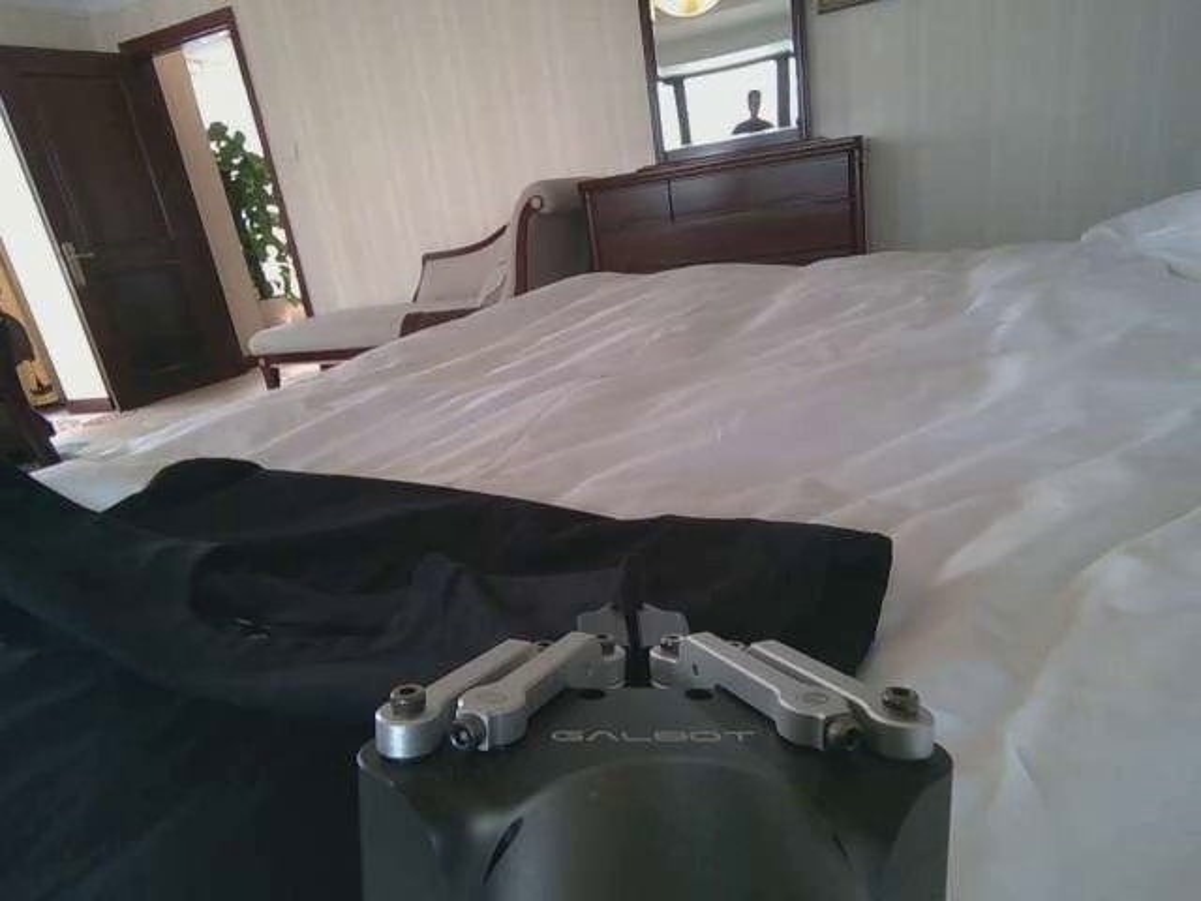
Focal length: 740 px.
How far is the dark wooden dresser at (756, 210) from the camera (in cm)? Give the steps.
Real size ≈ 112.3 cm
Endpoints: (592, 237), (862, 193)
Apparent size = √((862 − 592)² + (237 − 193)²) = 274 px
Distance = focal length × real size ÷ apparent size = 740 × 112.3 ÷ 274 = 303.3 cm
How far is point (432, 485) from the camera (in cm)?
57.2
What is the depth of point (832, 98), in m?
3.135
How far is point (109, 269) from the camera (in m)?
4.305
